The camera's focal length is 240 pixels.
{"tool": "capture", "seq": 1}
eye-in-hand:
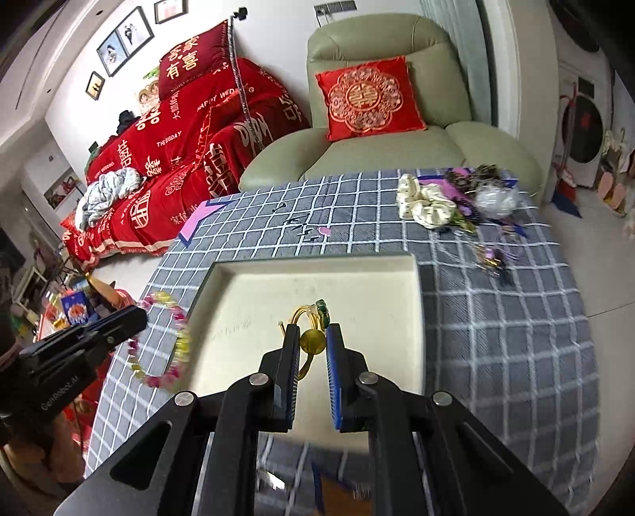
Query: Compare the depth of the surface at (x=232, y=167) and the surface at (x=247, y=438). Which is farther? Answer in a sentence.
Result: The surface at (x=232, y=167) is more distant.
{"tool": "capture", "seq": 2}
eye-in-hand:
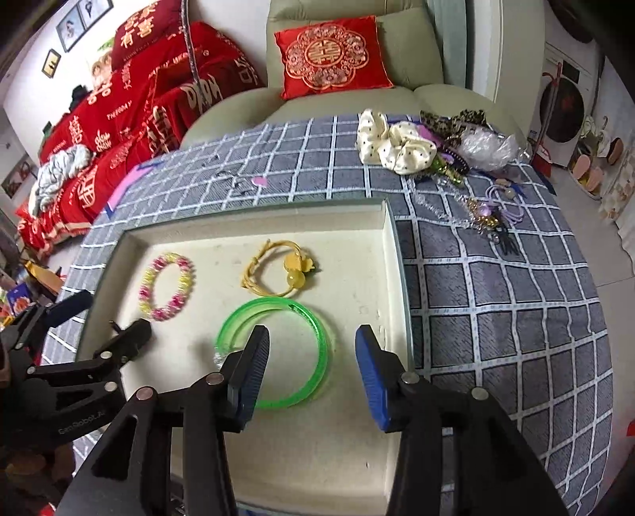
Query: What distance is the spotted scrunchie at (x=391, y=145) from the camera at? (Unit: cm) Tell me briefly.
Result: Looks like 21.6 cm.
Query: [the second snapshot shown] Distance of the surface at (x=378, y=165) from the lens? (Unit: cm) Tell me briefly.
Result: 24.7 cm from the camera.
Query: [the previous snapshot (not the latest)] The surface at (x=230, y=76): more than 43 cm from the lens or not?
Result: yes
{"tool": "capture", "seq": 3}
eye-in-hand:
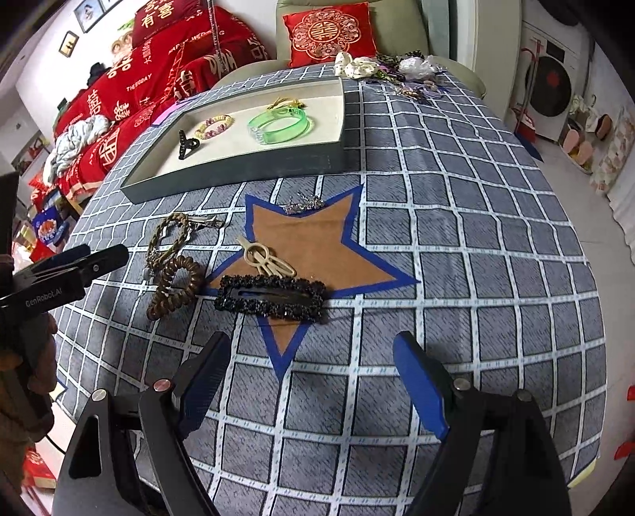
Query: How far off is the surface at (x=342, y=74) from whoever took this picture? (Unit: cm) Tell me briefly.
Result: Around 33.9 cm.
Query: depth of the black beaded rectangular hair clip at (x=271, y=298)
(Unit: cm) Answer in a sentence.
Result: That's 15.8 cm.
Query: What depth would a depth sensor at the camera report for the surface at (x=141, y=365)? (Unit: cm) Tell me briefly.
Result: Depth: 15.4 cm.
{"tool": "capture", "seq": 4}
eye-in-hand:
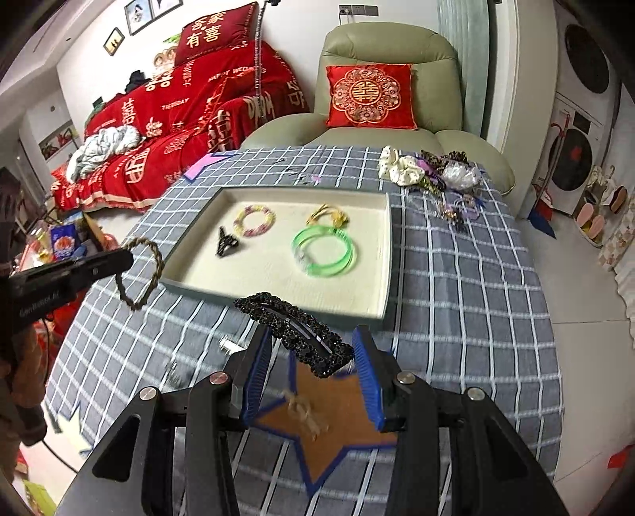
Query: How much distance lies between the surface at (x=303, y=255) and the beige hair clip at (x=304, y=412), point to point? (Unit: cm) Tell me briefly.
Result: About 18.8 cm, straight-line.
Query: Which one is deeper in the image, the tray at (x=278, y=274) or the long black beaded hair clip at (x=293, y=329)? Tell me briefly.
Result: The tray.
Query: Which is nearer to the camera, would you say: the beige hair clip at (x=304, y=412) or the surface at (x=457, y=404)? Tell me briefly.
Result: The surface at (x=457, y=404), I think.
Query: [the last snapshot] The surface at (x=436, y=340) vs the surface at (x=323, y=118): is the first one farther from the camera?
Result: no
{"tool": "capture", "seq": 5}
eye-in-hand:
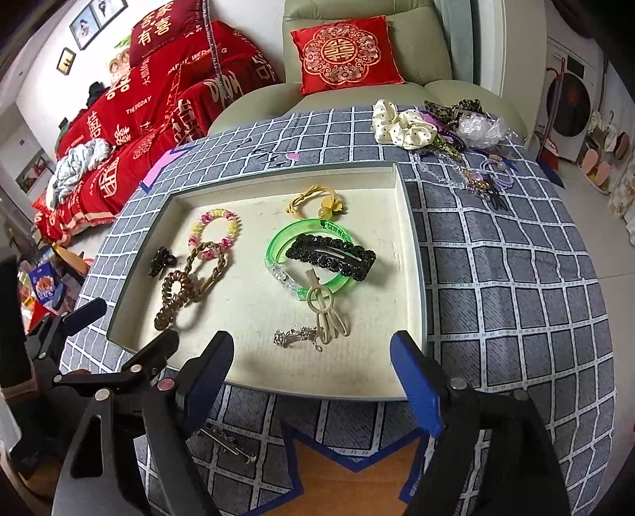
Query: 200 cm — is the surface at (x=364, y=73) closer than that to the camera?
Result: yes
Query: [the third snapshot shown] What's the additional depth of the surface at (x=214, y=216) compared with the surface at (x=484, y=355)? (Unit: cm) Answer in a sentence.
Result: I'd say 8.7 cm.
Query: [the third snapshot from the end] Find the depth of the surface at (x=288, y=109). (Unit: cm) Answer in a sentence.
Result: I'd say 27.4 cm.
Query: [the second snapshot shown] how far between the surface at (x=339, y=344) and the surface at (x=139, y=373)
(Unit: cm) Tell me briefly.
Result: Roughly 17.5 cm in a straight line.
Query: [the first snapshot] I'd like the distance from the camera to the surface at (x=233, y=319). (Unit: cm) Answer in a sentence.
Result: The surface at (x=233, y=319) sits about 31.4 cm away.
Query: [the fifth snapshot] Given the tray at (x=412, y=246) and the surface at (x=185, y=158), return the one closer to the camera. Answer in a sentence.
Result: I'd say the tray at (x=412, y=246).
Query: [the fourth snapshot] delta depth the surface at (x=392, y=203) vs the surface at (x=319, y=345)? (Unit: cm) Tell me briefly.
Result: Roughly 24.3 cm farther from the camera.
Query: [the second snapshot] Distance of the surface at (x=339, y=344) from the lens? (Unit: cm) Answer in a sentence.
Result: Its depth is about 15.6 cm.
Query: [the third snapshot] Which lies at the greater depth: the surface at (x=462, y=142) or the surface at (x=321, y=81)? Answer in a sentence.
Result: The surface at (x=321, y=81) is farther.
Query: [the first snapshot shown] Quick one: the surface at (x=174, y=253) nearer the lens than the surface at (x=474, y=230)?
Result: no
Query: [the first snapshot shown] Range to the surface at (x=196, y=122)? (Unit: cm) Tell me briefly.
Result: Approximately 127.4 cm.
